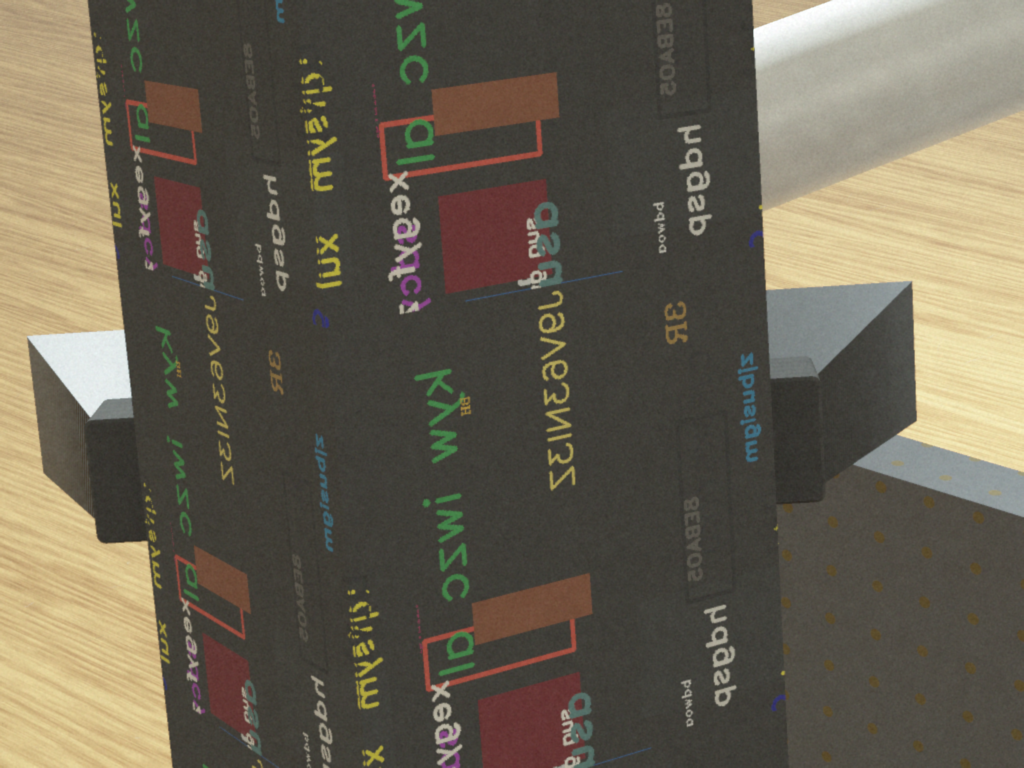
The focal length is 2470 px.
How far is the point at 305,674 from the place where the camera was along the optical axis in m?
0.33

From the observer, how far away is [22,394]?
2.71 metres

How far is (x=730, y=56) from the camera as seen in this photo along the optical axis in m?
0.33

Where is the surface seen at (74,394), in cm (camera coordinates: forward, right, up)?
(39.6, -7.0, -0.2)

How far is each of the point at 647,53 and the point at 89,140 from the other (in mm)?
3305

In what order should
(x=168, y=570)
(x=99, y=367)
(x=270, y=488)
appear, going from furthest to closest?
1. (x=99, y=367)
2. (x=168, y=570)
3. (x=270, y=488)

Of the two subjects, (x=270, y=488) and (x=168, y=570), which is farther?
(x=168, y=570)

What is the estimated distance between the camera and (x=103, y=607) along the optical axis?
2247 mm

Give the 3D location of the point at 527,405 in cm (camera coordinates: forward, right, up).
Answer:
(32.4, 0.2, -0.3)

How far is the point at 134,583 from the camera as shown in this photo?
2289mm

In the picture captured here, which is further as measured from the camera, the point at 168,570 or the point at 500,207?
the point at 168,570

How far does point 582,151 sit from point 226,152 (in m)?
0.05

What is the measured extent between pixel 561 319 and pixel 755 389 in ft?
0.11

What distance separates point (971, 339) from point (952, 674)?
2253mm

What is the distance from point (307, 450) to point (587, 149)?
0.176 feet

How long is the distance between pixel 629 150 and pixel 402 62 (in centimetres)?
3.6

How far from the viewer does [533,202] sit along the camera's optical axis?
319 millimetres

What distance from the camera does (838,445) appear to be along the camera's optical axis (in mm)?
389

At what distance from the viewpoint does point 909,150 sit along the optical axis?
613mm

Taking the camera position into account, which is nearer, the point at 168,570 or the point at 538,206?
the point at 538,206

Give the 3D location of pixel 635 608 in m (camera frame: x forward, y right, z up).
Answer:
(0.338, 0.017, -0.031)

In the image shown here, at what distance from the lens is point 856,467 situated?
1.849ft

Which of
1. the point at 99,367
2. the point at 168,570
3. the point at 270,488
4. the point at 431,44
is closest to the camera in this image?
the point at 431,44
